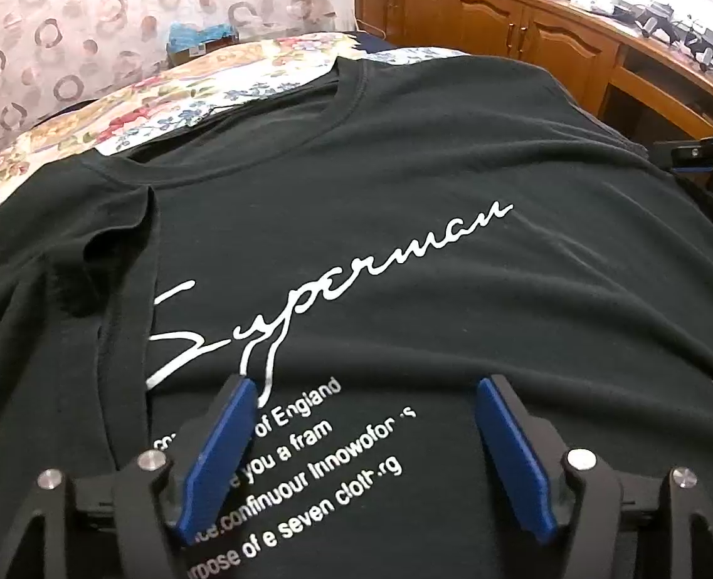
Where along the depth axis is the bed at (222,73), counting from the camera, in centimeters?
The depth is 96.1 cm.
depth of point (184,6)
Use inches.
I'd say 51.3 in.
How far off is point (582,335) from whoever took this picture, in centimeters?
12.8 cm or so.
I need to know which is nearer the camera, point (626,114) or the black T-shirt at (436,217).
Pretty sure it's the black T-shirt at (436,217).
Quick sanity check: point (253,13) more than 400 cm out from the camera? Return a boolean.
false
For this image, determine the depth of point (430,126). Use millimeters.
Maybe 211 mm.
